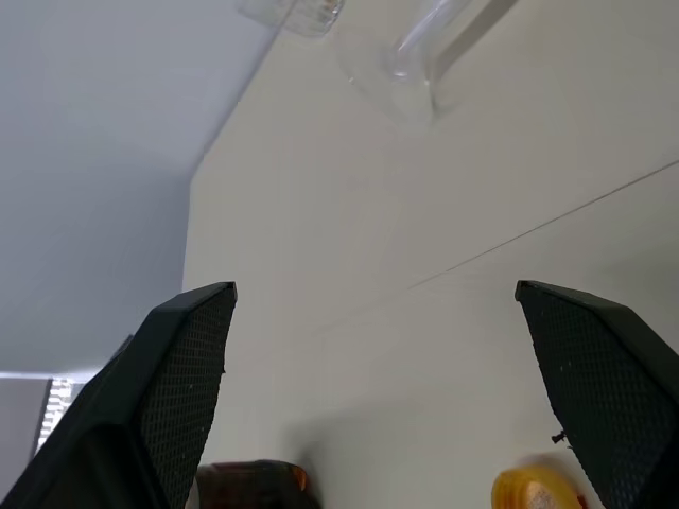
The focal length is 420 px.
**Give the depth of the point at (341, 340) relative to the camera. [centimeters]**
In this image, the depth of the point at (341, 340) is roughly 28.4 cm.

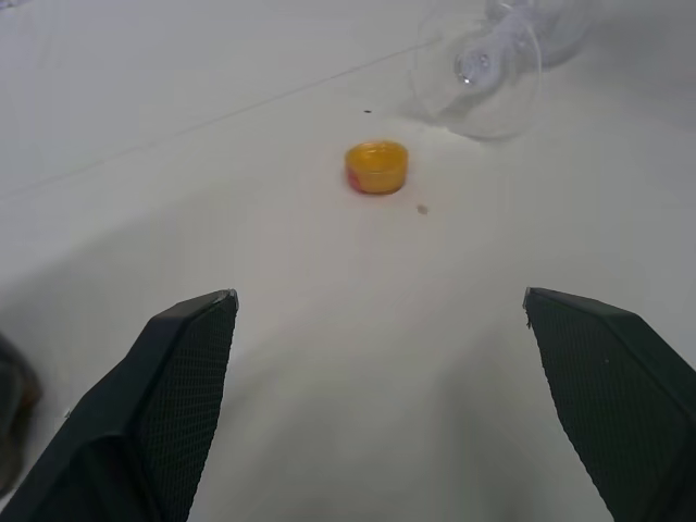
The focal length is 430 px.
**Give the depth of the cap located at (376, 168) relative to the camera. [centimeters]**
In this image, the depth of the cap located at (376, 168) is roughly 20.2 cm.

